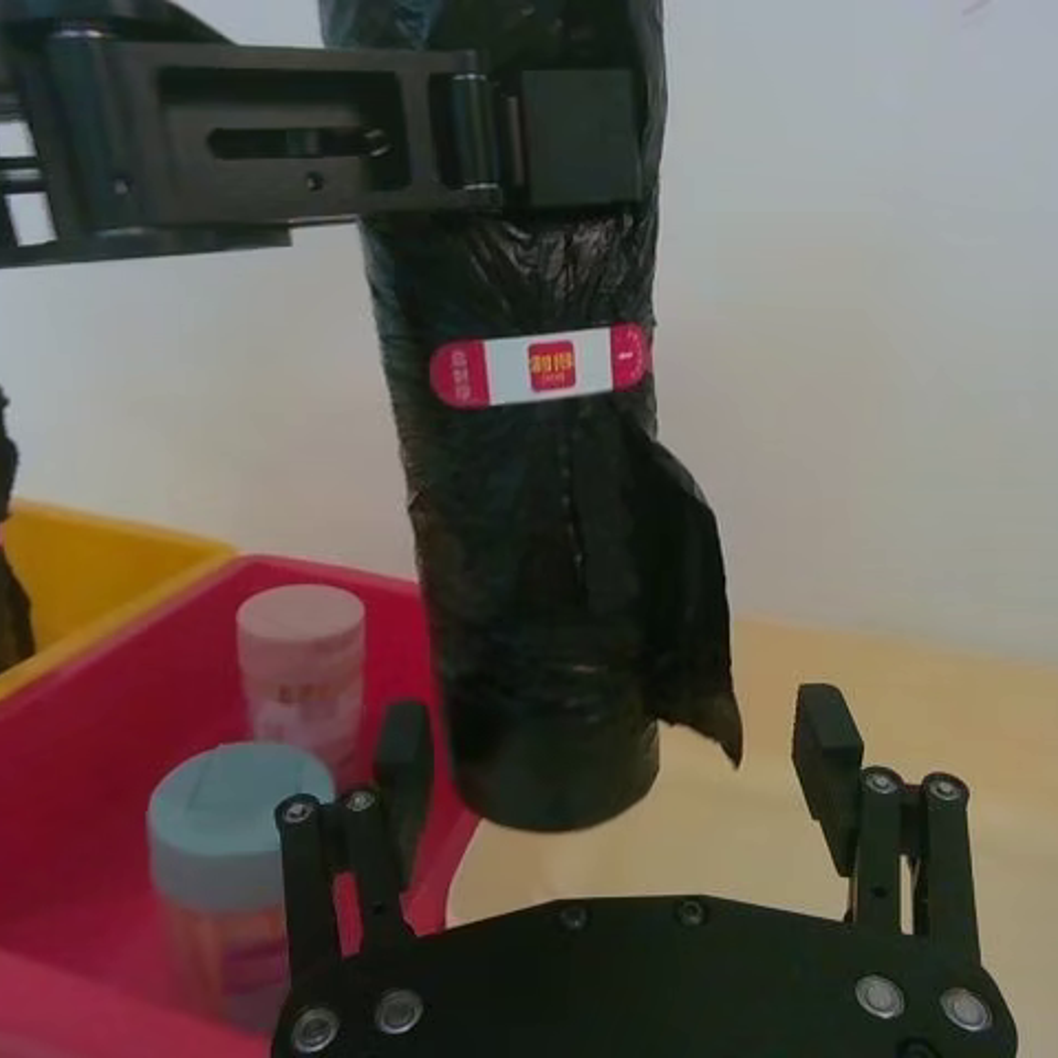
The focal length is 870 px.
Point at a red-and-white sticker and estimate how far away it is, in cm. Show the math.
Pixel: (494, 373)
Opposite edges: (431, 379), (648, 356)
Span in the image = √((648 - 431)² + (379 - 356)²) = 218 px
Real span ≈ 3.5 cm
Depth = focal length × real span / span in the image = 870 × 3.5 / 218 = 14.0 cm
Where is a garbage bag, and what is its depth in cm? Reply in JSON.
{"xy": [571, 578], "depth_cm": 14.5}
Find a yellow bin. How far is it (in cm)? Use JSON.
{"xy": [93, 571], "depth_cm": 44.9}
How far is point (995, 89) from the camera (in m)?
0.374
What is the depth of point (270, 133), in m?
0.115
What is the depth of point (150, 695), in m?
0.362
